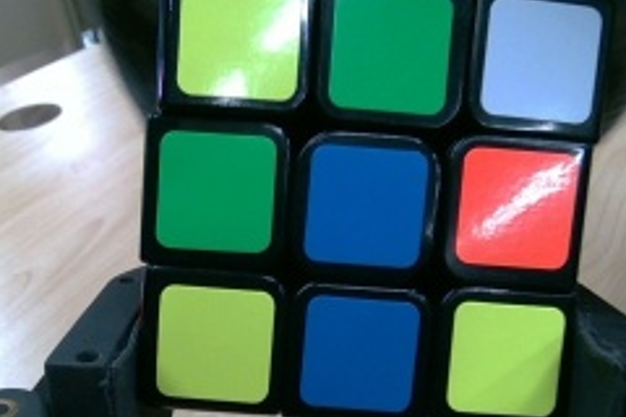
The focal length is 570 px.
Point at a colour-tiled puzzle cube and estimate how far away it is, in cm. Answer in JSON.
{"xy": [374, 129], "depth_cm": 7.9}
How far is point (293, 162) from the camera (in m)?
0.080
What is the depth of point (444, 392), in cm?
8.2
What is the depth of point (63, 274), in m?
0.270
